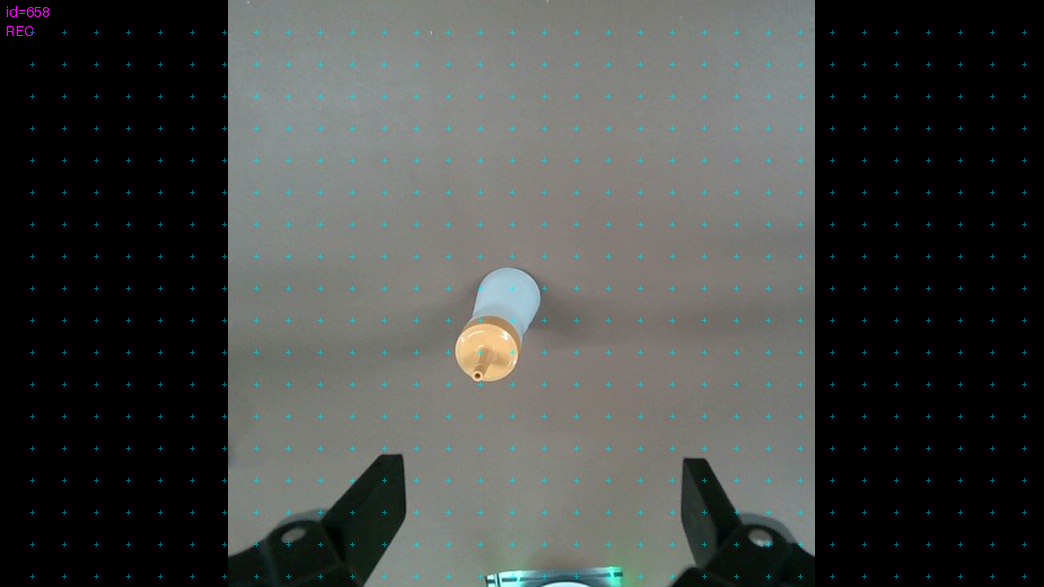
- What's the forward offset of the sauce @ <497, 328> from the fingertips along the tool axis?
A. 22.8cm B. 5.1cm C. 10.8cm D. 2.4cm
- A.
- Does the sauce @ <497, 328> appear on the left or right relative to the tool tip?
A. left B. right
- A.
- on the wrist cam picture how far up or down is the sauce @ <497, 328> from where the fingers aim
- up by 0.7cm
